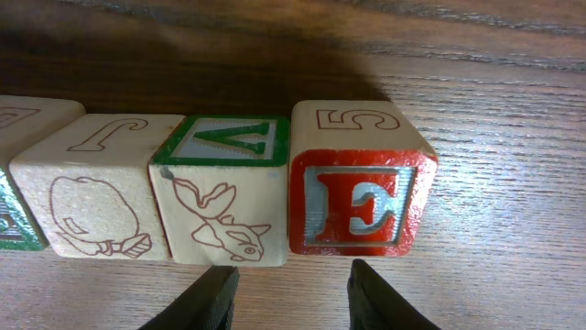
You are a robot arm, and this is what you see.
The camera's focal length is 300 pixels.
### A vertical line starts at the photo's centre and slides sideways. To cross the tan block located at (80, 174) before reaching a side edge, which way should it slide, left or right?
left

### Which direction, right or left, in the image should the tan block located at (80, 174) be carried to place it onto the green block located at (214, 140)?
right

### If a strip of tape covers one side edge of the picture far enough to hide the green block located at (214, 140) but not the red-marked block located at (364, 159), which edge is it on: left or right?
left

